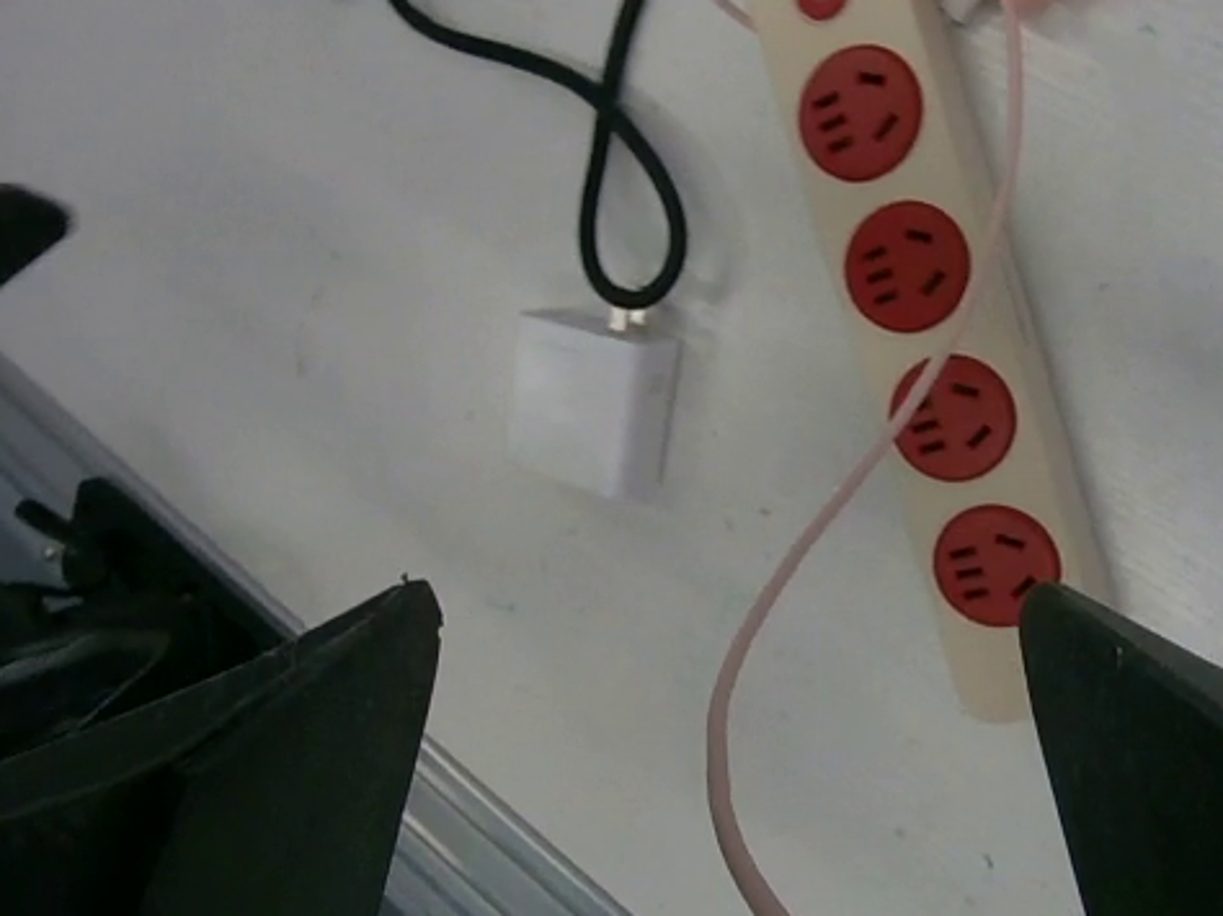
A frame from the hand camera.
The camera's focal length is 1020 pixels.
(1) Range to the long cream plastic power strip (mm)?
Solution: The range from the camera to the long cream plastic power strip is 279 mm.
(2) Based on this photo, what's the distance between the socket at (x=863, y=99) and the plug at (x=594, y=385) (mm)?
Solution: As the crow flies, the socket at (x=863, y=99) to the plug at (x=594, y=385) is 128 mm.
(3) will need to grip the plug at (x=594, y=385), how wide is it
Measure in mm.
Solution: The real-world width of the plug at (x=594, y=385) is close to 55 mm.
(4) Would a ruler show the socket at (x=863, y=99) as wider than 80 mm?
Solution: No.
